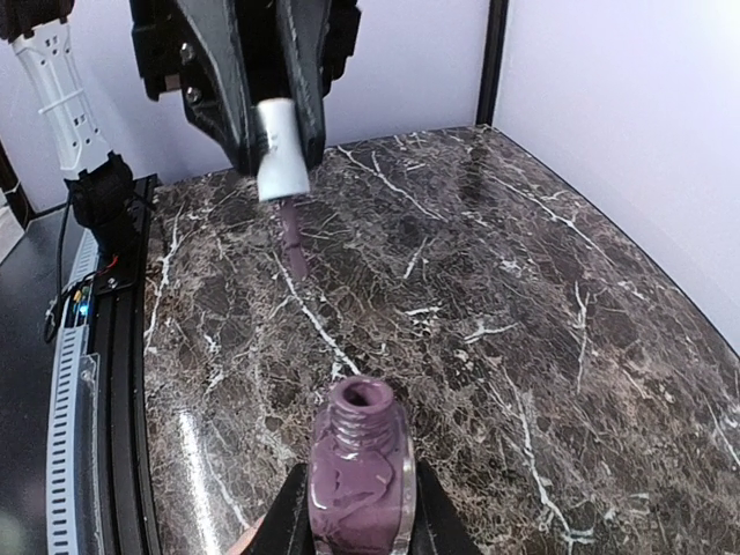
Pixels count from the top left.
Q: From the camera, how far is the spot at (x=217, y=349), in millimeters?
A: I'd estimate 404 mm.
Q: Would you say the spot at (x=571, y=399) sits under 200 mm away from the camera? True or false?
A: False
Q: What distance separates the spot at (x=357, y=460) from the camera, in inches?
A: That's 2.8 in.
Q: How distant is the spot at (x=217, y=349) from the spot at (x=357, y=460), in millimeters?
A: Around 368 mm.
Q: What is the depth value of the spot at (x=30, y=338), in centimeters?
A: The camera is 40.0 cm from the spot at (x=30, y=338).
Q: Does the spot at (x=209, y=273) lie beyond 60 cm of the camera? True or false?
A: False
